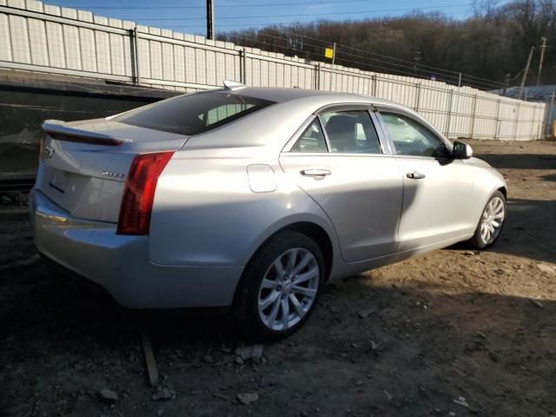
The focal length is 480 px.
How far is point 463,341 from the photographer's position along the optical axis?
321 centimetres

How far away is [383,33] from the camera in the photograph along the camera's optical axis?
5188 centimetres

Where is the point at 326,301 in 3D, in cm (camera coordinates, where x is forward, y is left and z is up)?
(370, -38, -73)

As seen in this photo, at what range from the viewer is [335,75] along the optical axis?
684 inches

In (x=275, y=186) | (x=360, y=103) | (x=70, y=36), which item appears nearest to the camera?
(x=275, y=186)

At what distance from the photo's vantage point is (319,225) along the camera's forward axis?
3.10 meters

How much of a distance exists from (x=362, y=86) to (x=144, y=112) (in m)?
16.6

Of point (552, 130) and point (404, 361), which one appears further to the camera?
point (552, 130)

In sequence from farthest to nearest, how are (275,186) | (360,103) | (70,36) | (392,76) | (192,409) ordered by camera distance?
1. (392,76)
2. (70,36)
3. (360,103)
4. (275,186)
5. (192,409)

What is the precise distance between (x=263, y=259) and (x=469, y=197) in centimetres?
262

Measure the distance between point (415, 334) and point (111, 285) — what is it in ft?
6.70

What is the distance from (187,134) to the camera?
2.82 metres

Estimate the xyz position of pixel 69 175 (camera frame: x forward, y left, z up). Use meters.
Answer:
(2.74, 1.20, 0.19)

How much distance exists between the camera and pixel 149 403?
2.39 m

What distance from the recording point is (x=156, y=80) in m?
10.9

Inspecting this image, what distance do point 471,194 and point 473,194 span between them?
0.04m

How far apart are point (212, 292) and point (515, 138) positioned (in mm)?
35575

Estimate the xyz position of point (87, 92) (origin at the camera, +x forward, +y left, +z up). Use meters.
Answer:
(6.79, 2.72, 1.66)

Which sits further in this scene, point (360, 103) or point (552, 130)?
point (552, 130)

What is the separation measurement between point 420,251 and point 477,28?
86.2m

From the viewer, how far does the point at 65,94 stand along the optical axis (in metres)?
6.57

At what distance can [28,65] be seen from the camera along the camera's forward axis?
8.52 m

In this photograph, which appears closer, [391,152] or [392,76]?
[391,152]
